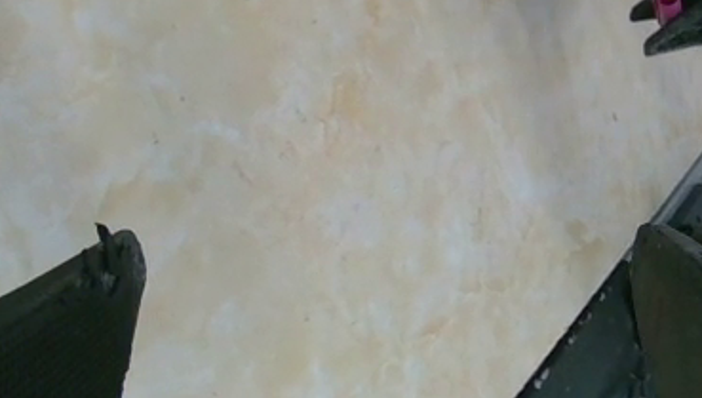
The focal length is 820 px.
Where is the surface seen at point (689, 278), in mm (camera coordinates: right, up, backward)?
(49, -12, -118)

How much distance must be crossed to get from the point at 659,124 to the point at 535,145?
0.694 ft

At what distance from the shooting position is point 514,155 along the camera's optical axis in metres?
0.444

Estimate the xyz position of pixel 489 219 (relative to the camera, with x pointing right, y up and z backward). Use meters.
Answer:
(0.071, -0.010, -0.417)

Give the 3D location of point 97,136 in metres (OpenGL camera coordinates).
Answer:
(-0.075, 0.019, -0.249)

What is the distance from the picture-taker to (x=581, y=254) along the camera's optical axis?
496 mm

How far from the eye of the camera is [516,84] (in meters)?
0.451

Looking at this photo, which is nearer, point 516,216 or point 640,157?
point 516,216

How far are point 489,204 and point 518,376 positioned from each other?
90 mm

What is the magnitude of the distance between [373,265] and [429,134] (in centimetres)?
7.4

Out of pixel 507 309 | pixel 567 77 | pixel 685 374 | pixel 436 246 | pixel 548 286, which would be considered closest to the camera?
pixel 685 374

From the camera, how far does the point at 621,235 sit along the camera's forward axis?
21.53 inches

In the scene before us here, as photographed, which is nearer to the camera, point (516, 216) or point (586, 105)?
point (516, 216)

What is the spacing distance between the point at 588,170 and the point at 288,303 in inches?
11.02

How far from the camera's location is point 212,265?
0.279 meters

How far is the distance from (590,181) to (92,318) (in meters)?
0.438

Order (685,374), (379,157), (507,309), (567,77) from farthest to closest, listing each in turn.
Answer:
1. (567,77)
2. (507,309)
3. (379,157)
4. (685,374)

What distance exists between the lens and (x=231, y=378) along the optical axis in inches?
11.10

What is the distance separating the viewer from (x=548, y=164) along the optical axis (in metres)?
0.473

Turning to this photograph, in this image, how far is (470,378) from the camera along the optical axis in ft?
1.289

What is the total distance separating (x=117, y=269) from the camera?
0.135 metres

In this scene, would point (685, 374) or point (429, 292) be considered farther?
point (429, 292)

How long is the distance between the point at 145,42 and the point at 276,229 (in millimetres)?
82
